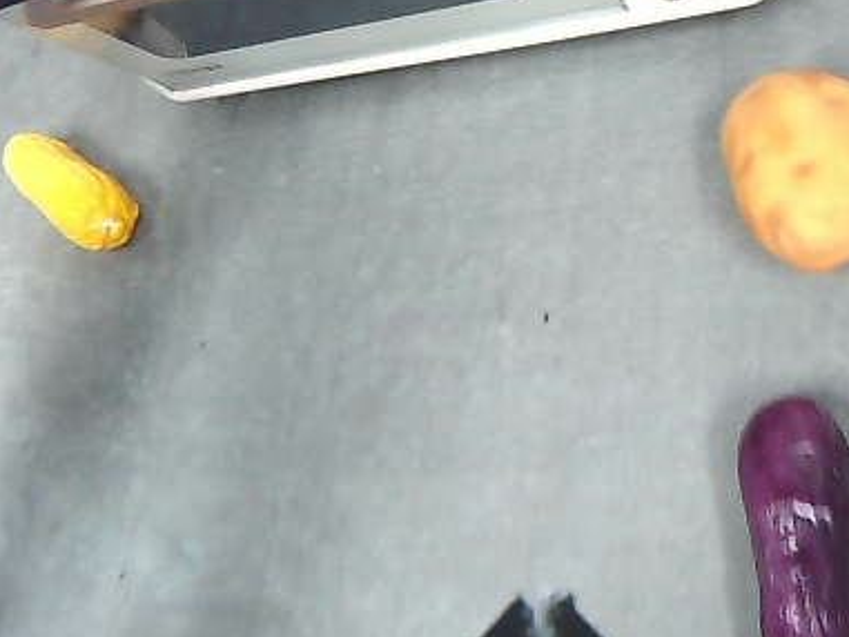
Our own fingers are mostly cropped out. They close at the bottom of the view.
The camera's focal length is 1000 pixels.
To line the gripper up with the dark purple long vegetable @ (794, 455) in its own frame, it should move 9 centimeters to the right and 7 centimeters down.
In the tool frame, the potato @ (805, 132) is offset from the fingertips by 10 centimeters to the right, 4 centimeters up and 29 centimeters forward.
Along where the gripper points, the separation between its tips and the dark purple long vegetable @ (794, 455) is 23 centimeters.
